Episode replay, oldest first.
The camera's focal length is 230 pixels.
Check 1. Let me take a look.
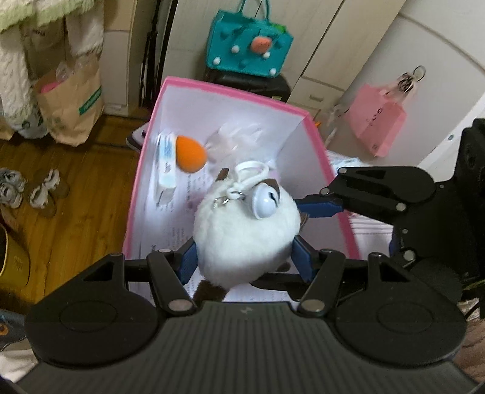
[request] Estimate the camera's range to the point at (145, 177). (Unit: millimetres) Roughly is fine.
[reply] 201 millimetres.
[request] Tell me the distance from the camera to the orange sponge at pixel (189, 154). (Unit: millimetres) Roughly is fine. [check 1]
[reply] 281 millimetres.
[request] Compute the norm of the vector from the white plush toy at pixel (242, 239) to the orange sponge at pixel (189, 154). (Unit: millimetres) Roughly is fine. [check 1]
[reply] 181 millimetres.
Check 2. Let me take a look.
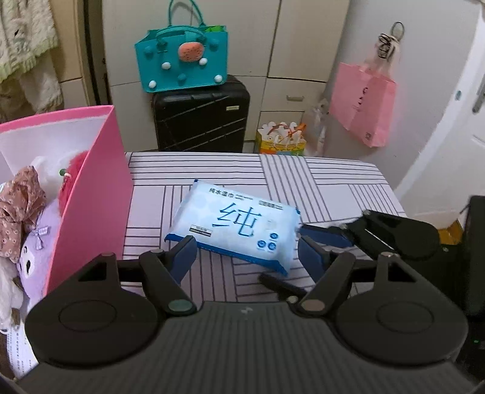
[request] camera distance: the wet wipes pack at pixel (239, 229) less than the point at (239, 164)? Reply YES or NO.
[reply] YES.
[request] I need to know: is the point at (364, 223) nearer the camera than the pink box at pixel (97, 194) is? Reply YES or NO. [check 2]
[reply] NO.
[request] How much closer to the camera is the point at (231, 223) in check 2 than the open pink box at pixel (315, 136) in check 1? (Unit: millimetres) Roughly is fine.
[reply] 66 millimetres.
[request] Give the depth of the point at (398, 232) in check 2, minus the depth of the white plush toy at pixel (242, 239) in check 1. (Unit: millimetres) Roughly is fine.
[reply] 23 millimetres.
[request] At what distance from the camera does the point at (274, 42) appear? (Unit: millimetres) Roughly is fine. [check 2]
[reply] 815 millimetres.
